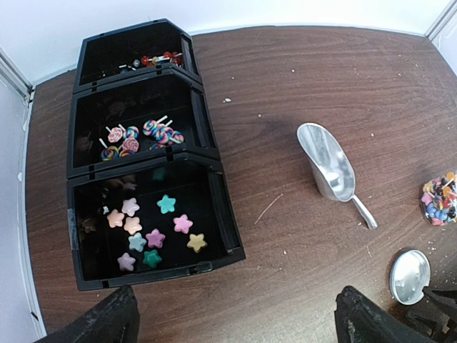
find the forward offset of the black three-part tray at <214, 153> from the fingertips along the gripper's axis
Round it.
I'd say 21 cm.
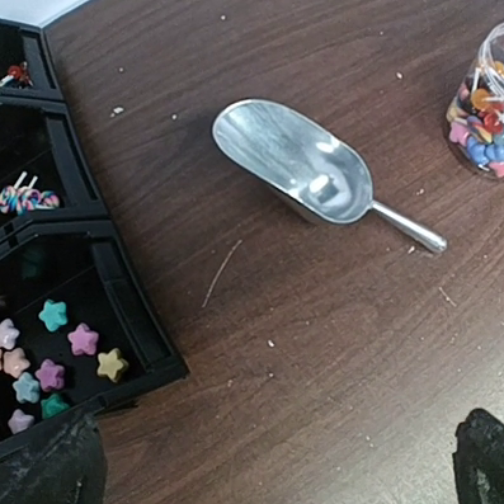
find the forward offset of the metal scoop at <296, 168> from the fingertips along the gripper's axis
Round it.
I'd say 22 cm.
